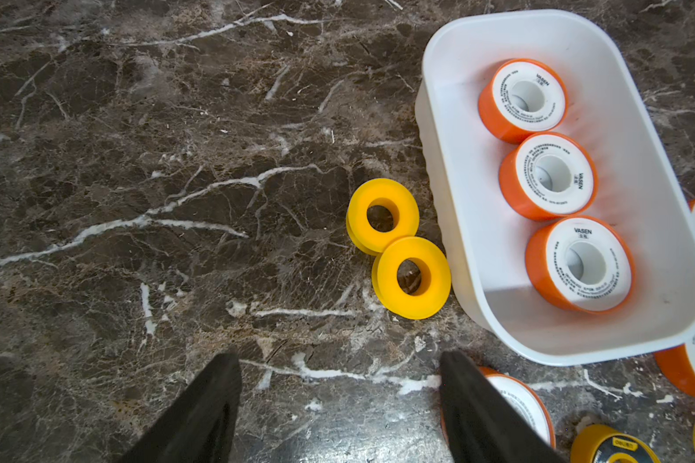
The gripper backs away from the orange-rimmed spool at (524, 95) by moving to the left.
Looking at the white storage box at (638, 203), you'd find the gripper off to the left in this shot.
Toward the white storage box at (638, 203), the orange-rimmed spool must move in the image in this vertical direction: down.
